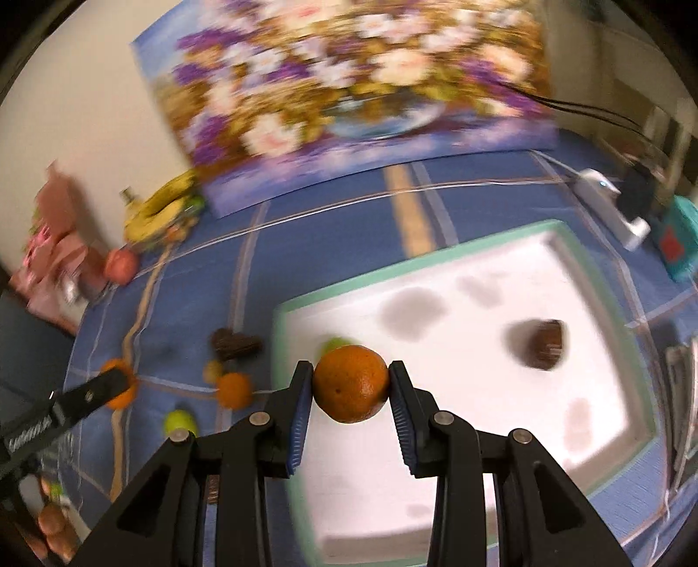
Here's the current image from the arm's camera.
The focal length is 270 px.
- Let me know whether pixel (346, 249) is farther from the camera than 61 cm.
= no
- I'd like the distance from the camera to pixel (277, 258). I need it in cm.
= 29.9
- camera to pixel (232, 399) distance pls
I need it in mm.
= 204
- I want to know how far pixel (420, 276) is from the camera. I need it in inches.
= 9.0
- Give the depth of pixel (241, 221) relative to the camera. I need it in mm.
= 372
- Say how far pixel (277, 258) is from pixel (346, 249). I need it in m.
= 0.084
